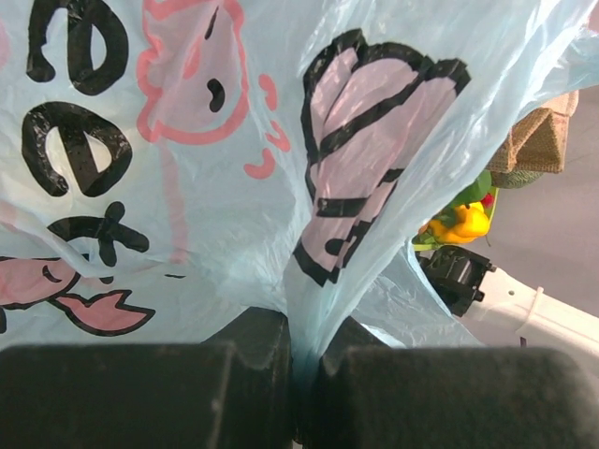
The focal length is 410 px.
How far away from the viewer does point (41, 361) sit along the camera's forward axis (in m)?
0.03

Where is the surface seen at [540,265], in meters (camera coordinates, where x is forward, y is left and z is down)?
(0.730, -0.443, 0.075)

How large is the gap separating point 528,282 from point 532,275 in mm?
15

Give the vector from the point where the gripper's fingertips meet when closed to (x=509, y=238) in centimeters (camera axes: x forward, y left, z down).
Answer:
(61.7, -40.3, 0.7)

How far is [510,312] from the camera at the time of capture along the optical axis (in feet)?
1.58

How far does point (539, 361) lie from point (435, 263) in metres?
0.52

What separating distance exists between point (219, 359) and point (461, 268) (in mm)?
524

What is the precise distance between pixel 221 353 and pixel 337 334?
52 mm

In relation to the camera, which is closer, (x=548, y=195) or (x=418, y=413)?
(x=418, y=413)

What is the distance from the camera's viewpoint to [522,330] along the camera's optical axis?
48.5cm

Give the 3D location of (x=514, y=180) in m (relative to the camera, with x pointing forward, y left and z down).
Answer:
(0.631, -0.340, -0.070)

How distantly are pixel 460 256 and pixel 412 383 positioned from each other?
1.739ft

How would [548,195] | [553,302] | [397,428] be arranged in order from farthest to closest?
[548,195] > [553,302] > [397,428]

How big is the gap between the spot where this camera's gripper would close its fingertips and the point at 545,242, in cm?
72.8

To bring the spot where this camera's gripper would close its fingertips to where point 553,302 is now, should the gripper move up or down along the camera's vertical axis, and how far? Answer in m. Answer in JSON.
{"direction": "down", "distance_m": 0.075}

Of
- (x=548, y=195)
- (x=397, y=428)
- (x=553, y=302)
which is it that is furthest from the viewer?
(x=548, y=195)

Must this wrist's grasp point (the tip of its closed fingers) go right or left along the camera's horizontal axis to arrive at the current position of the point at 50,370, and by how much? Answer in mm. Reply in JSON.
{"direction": "left", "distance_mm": 20}

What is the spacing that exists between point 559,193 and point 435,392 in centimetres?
81.1

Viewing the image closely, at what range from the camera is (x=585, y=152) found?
0.67m

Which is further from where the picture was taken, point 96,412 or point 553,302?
point 553,302

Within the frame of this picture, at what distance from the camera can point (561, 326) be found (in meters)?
0.46

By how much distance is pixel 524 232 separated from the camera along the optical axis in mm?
746

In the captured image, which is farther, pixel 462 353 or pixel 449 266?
pixel 449 266

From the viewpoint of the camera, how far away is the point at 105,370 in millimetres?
32

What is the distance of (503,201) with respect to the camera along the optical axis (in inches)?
30.27

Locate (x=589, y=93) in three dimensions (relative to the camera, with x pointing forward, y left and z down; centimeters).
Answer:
(66.4, -48.5, -22.0)

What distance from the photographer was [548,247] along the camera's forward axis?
719 millimetres
